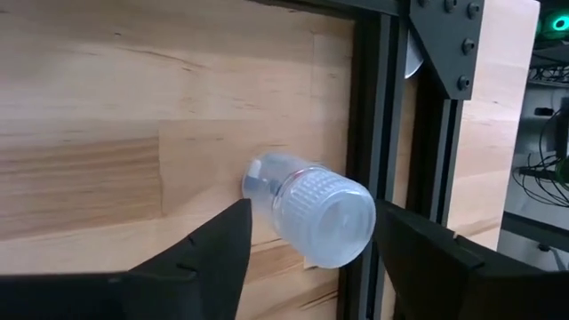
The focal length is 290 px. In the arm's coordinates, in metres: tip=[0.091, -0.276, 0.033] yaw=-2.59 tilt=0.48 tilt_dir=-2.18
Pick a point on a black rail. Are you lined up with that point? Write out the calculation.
Black rail: at (384, 133)
Where the gripper would land: (317, 209)
Gap right in the image ~ 0.061 m
Gap up in the image ~ 0.025 m
Image right, in the arm's axes = (cos(yaw), sin(yaw)) = (cos(-2.59), sin(-2.59)) = (-0.852, -0.524)
Image up, in the arm's axes = (-sin(yaw), cos(yaw)) = (0.524, -0.852)
Move = gap right * image right + gap up * image up = 0.061 * (-0.852, -0.524) + 0.025 * (0.524, -0.852) = (-0.039, -0.053) m
Target = tip + move = (0.091, -0.276) + (-0.039, -0.053) = (0.052, -0.329) m
Length of the move = sqrt((-0.039)**2 + (-0.053)**2) = 0.066 m
Lined up (within 0.02 m)? 0.066 >= 0.02, so no
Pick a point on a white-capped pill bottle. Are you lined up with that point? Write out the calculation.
White-capped pill bottle: at (313, 211)
Where the gripper would land: (317, 209)
Gap right in the image ~ -0.009 m
Gap up in the image ~ 0.005 m
Image right, in the arm's axes = (cos(yaw), sin(yaw)) = (cos(-2.59), sin(-2.59)) = (-0.852, -0.524)
Image up, in the arm's axes = (-sin(yaw), cos(yaw)) = (0.524, -0.852)
Move = gap right * image right + gap up * image up = -0.009 * (-0.852, -0.524) + 0.005 * (0.524, -0.852) = (0.010, 0.000) m
Target = tip + move = (0.091, -0.276) + (0.010, 0.000) = (0.101, -0.276) m
Length of the move = sqrt(0.010**2 + 0.000**2) = 0.010 m
Lined up (within 0.02 m)? 0.010 < 0.02, so yes
